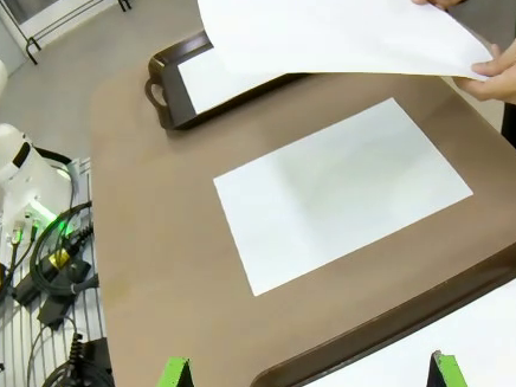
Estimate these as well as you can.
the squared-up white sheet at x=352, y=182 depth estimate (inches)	21.4
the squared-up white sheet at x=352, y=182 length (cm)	29.4
